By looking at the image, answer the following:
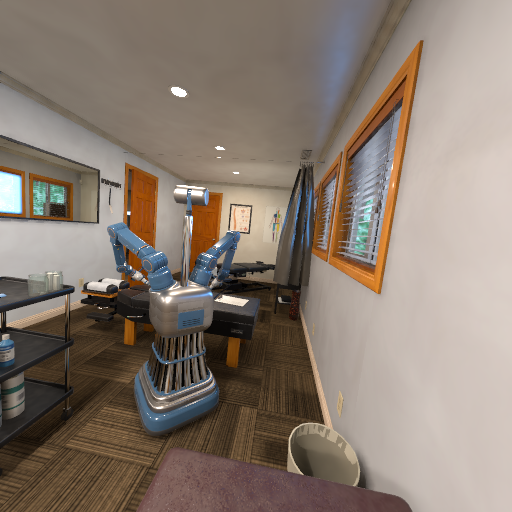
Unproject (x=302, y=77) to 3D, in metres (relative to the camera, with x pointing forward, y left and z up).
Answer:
(1.540, -0.333, 1.279)

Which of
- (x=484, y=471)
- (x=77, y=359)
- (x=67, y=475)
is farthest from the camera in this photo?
(x=77, y=359)

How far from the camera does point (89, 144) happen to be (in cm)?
275.2

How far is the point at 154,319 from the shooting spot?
1.311 metres

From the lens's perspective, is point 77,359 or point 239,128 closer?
point 77,359

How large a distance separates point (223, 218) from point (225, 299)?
355.6cm

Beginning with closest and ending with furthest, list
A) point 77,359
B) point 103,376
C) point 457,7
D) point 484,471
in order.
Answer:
point 484,471 < point 457,7 < point 103,376 < point 77,359

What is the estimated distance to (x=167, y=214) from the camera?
4.774 m

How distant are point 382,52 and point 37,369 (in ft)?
10.425

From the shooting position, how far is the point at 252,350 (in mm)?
2252

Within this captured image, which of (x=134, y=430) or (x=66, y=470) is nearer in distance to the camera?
(x=66, y=470)

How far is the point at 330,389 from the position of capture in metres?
1.450

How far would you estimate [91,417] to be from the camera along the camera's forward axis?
4.339 feet

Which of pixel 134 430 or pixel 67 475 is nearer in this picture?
pixel 67 475

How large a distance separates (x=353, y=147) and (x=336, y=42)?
1.976ft

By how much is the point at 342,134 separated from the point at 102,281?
111.13 inches

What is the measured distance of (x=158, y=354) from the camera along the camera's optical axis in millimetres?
1370

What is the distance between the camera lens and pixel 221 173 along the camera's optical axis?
4454mm

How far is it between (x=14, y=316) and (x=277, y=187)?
475.9 cm

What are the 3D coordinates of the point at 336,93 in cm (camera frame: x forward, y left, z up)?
(167.1, -62.6, 126.4)

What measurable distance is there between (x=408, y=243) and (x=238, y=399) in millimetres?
1528

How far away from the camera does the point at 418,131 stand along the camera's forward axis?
0.769 metres

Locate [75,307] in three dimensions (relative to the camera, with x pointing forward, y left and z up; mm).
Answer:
(2803, 2354, -672)
